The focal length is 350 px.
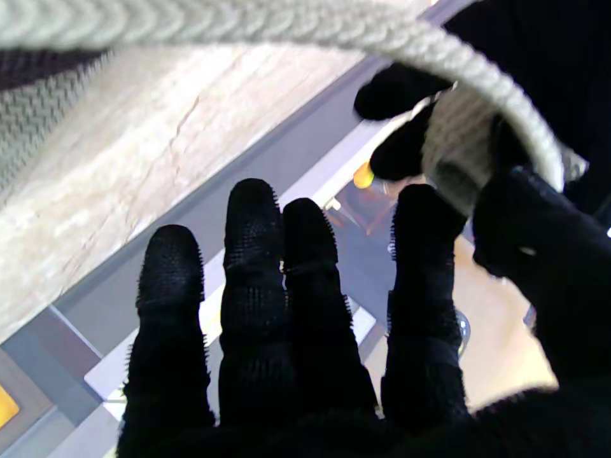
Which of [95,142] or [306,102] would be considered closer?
[95,142]

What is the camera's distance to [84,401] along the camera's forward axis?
0.350 m

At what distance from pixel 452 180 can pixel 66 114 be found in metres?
0.219

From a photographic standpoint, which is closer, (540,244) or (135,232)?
(540,244)

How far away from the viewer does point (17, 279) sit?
11.78 inches

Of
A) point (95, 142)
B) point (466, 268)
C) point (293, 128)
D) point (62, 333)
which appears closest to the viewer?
point (95, 142)

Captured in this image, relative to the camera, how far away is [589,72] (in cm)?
12.1

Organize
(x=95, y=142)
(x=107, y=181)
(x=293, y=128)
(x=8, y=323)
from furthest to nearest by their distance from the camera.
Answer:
(x=293, y=128) > (x=8, y=323) > (x=107, y=181) > (x=95, y=142)

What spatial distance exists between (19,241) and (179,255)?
0.233m

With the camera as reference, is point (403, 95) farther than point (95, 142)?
No

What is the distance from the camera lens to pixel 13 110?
182 millimetres

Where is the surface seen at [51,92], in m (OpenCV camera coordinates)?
(-0.136, -0.073, 0.191)

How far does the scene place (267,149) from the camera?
20.02 inches

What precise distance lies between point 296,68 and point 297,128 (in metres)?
0.118

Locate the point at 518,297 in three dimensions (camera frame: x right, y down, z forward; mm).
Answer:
(297, 95, 468)

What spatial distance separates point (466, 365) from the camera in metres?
0.420

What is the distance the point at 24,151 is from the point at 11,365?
266 millimetres

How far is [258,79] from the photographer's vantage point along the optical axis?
369 millimetres

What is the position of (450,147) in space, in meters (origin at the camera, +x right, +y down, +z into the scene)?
(0.052, -0.030, 0.123)

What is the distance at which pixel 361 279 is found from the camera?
0.442 m

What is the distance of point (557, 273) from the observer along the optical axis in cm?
6.3

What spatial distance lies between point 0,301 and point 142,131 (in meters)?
0.190

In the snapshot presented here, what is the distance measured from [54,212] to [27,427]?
22.2cm
